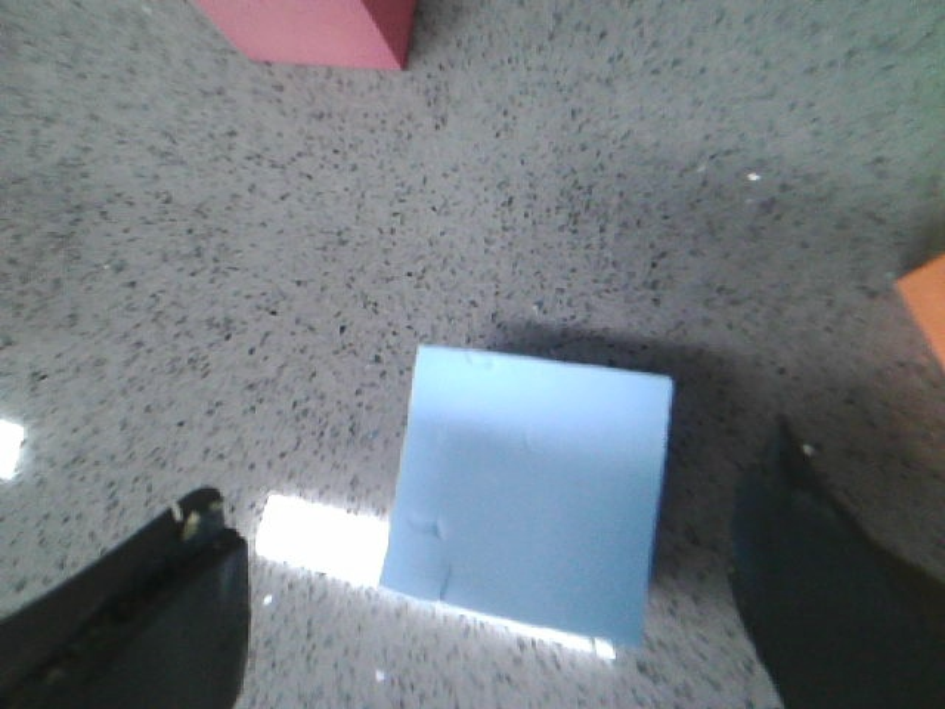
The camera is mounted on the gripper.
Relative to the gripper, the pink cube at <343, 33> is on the left.
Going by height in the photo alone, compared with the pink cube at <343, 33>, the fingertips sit lower.
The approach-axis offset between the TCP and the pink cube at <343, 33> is 158 mm.
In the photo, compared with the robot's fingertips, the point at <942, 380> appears higher.
